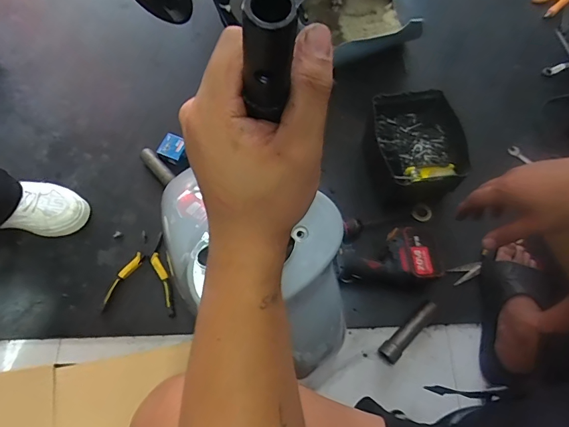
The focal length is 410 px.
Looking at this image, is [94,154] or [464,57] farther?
[464,57]

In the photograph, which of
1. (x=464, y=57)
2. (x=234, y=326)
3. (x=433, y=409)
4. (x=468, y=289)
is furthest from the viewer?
(x=464, y=57)

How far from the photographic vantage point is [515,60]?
3.964ft

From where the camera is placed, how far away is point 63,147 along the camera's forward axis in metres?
1.008

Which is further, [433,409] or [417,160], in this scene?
[417,160]

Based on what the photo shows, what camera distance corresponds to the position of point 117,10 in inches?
46.69

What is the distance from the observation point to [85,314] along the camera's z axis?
2.852 feet

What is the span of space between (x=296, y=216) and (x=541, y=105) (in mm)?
1165

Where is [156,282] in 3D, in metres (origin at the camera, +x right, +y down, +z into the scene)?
(-0.273, 0.147, 0.873)

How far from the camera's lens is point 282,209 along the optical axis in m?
0.230

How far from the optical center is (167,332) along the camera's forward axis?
85.0 cm

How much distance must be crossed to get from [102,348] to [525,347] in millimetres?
823

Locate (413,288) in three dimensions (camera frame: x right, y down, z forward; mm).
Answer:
(281, 163, 895)

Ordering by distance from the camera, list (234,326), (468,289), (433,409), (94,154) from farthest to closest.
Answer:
(94,154)
(468,289)
(433,409)
(234,326)

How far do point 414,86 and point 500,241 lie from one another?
0.850m

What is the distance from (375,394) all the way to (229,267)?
2.282 feet

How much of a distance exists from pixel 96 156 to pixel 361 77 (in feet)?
2.459

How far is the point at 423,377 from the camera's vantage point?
834mm

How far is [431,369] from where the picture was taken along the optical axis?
32.94 inches

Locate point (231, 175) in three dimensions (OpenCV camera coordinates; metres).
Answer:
(-0.028, -0.021, 0.220)

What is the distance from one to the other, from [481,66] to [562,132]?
0.297 m

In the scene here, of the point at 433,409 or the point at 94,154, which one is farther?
the point at 94,154

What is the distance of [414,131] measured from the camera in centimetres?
97.1
